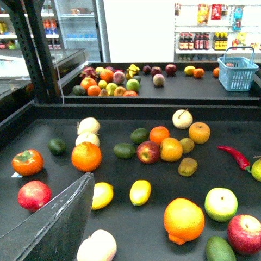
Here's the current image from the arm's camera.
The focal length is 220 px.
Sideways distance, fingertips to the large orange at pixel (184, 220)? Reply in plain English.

The lateral shift required before the jaws line up with the large orange at pixel (184, 220) is 3.8 centimetres to the right.

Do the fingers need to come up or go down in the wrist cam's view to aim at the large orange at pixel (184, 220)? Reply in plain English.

To face the large orange at pixel (184, 220) head-on, the arm should shift in its camera frame down.

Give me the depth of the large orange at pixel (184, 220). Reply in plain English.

The depth at the large orange at pixel (184, 220) is 48.5 centimetres.

